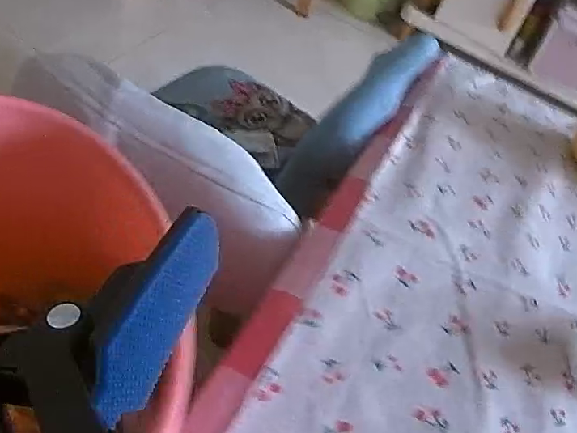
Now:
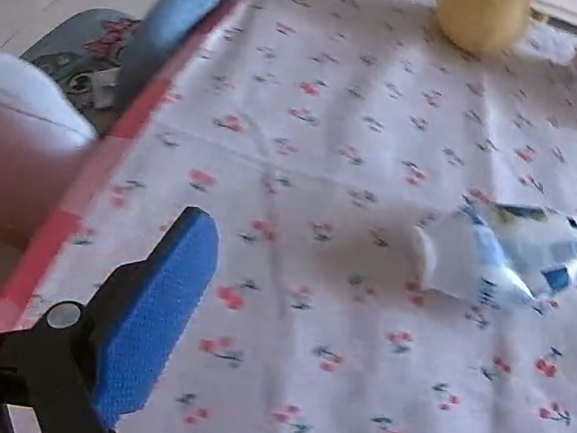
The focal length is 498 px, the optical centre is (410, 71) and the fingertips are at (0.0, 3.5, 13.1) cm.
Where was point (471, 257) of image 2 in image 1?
out of view
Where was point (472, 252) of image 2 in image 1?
out of view
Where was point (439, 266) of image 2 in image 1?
out of view
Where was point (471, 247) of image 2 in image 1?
out of view
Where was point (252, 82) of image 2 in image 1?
[436, 192]
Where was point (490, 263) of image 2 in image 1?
out of view
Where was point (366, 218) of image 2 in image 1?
[532, 319]
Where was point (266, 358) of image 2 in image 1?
[466, 426]
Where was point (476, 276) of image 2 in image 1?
out of view
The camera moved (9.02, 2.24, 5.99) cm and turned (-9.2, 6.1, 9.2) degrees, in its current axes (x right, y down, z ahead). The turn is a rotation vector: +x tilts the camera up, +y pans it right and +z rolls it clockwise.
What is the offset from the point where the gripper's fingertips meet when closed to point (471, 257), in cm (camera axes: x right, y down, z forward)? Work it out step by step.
Same point in image 1: out of view, so can't triangulate
Depth ≈ 22.0 cm
Right of the camera ≈ 2.8 cm
Down from the camera ≈ 8.7 cm
Offset = (right, down, depth) − fingertips = (2.8, 8.7, 22.0) − (0.0, 3.5, 13.1) = (2.8, 5.2, 8.9) cm
Would closing now pinch that exact spot? no
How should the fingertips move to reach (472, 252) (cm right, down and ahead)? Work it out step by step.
Same point in image 1: out of view, so can't triangulate
Depth ≈ 22.2 cm
Right of the camera ≈ 2.9 cm
Down from the camera ≈ 8.5 cm
Offset = (right, down, depth) − fingertips = (2.9, 8.5, 22.2) − (0.0, 3.5, 13.1) = (2.9, 5.0, 9.1) cm
Would closing now pinch that exact spot? no
